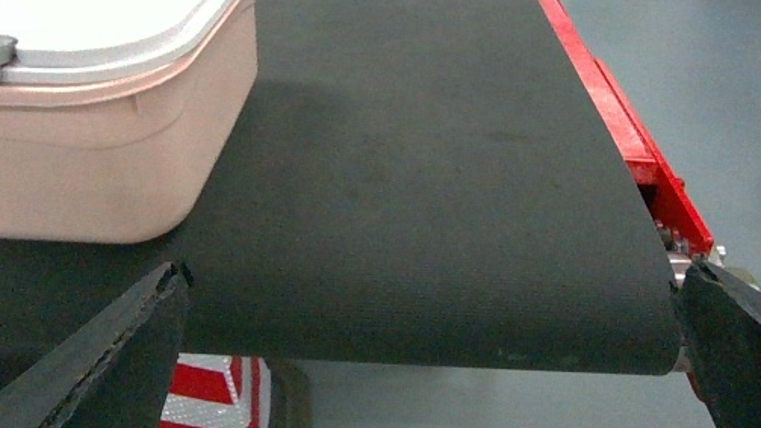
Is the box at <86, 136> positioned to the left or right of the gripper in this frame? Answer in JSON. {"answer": "left"}
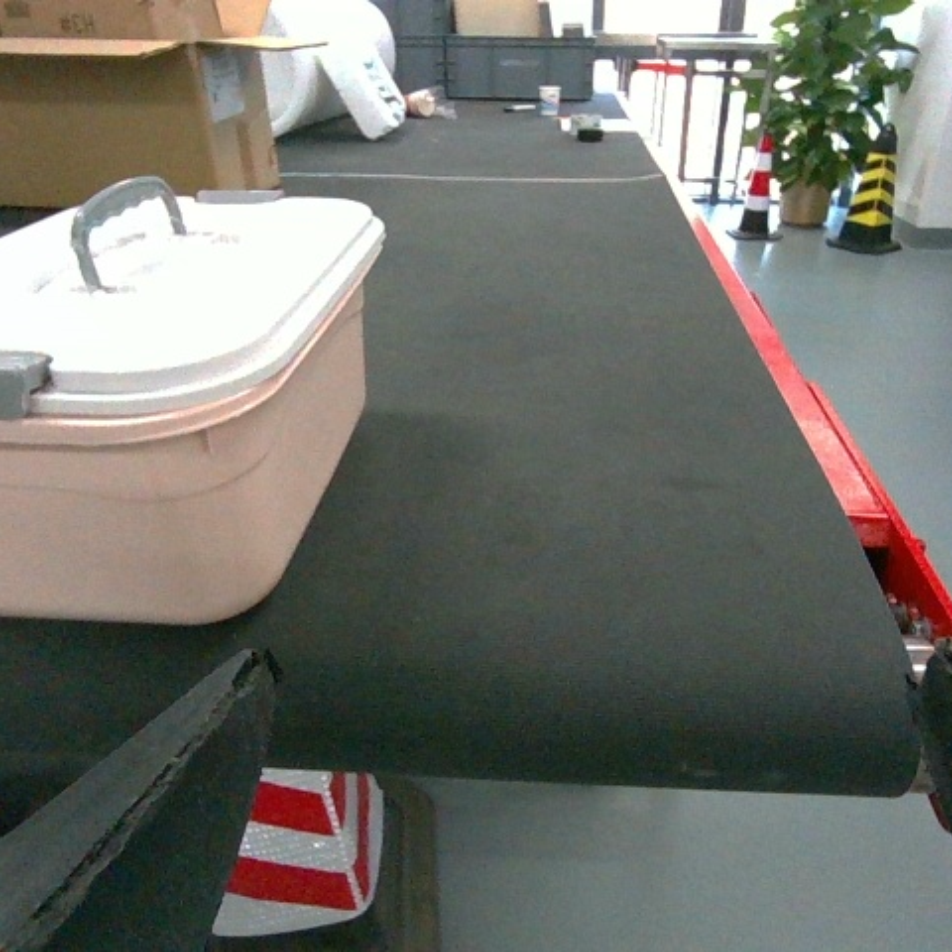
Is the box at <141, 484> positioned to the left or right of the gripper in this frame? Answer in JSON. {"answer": "left"}
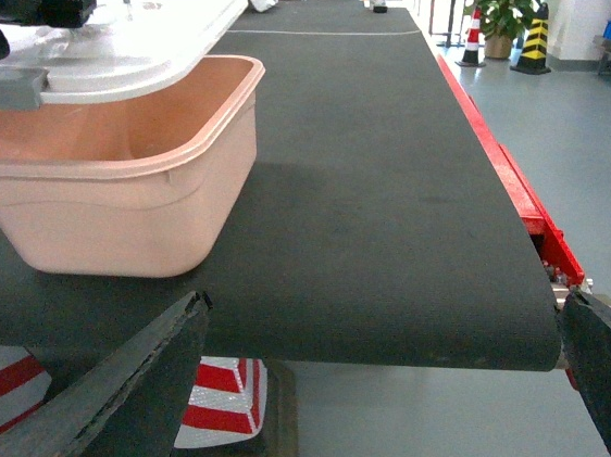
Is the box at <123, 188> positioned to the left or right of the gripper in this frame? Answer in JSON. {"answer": "left"}
